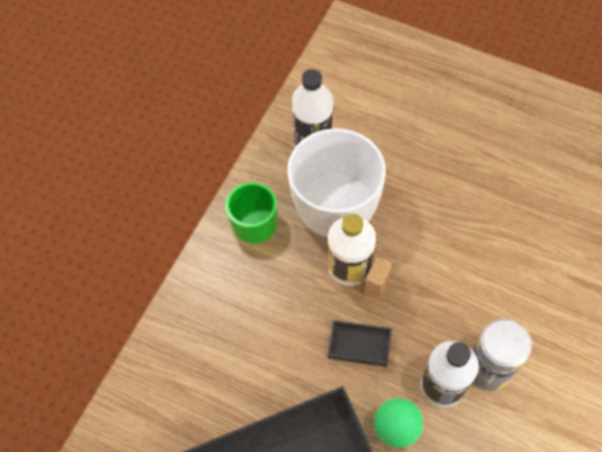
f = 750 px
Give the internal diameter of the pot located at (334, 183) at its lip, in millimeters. 136
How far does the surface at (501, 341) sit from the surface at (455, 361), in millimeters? 77
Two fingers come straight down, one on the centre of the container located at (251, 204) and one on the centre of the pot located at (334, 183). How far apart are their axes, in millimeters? 132
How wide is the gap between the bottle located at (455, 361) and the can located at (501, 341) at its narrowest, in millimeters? 6
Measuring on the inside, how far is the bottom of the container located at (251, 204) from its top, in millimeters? 51
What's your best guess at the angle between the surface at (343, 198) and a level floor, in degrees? 0
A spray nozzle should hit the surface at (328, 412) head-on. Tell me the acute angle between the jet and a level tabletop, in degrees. 90
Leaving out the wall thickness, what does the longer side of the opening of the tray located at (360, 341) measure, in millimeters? 80
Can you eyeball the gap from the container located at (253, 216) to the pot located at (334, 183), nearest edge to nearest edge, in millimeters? 24
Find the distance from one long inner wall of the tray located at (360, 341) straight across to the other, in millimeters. 48
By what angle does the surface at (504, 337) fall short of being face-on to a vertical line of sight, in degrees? 0
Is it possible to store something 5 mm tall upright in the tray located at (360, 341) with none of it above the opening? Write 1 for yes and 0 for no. 1
